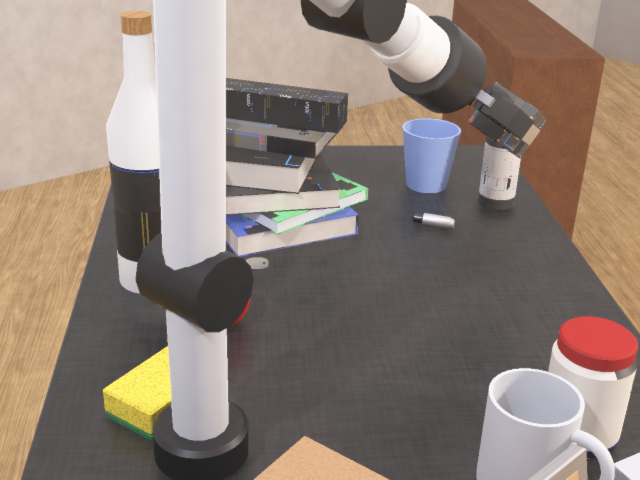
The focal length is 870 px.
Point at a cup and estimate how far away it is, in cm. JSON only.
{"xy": [429, 153], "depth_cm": 119.8}
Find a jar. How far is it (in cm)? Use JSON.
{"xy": [597, 373], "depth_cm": 70.9}
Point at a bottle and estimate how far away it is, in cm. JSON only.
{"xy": [135, 148], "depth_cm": 89.0}
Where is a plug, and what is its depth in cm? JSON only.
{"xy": [434, 220], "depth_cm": 113.1}
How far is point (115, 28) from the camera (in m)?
3.028
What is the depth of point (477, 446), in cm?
76.3
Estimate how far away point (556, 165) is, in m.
2.235
